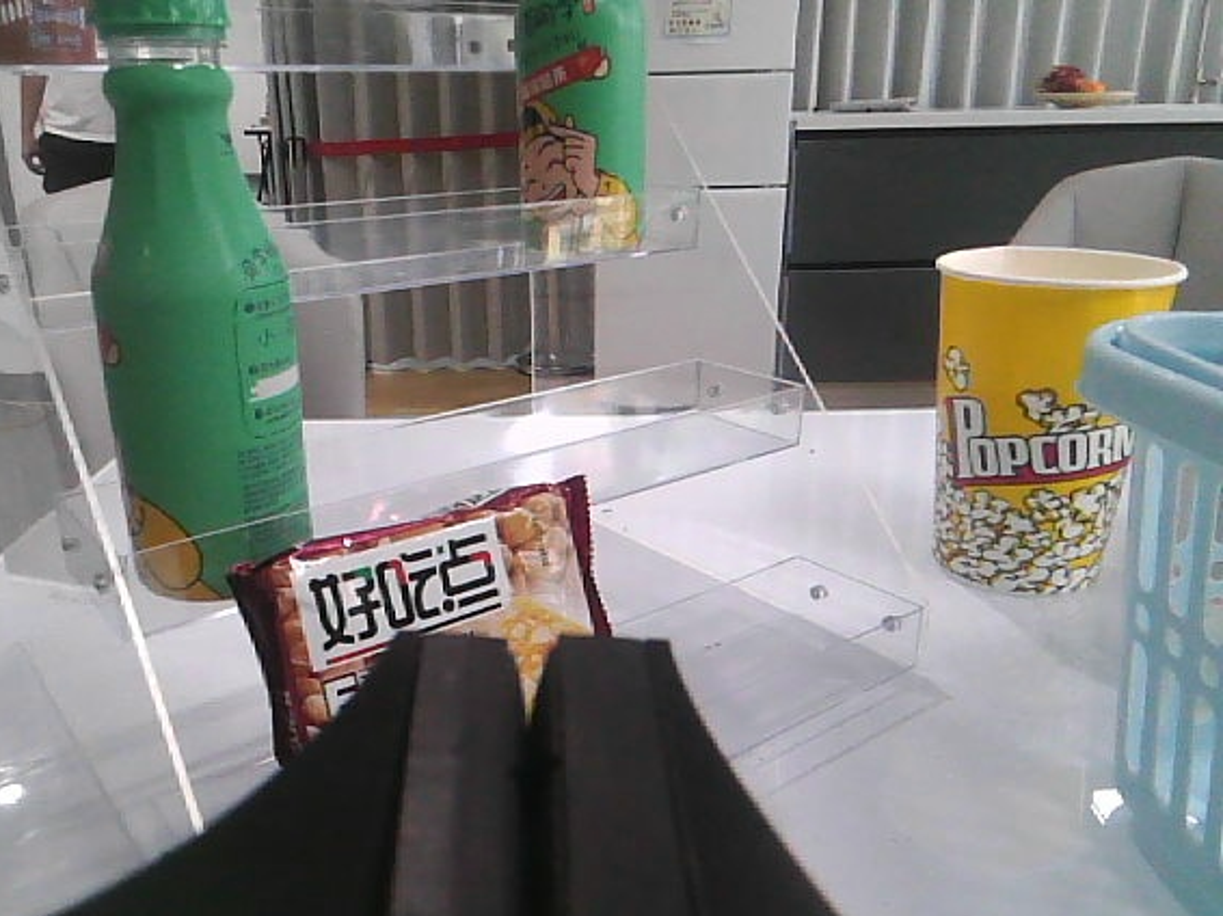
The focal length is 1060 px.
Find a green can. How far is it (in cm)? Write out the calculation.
Location: (582, 48)
Edge pixels: (521, 123), (644, 123)
Apparent size = 644 - 521 = 123 px
Actual size ≈ 6.1 cm
Distance from the camera = focal length · actual size / apparent size = 1060 · 6.1 / 123 = 52.6 cm
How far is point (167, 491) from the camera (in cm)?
36.5
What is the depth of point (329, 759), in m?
0.086
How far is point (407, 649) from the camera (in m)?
0.107
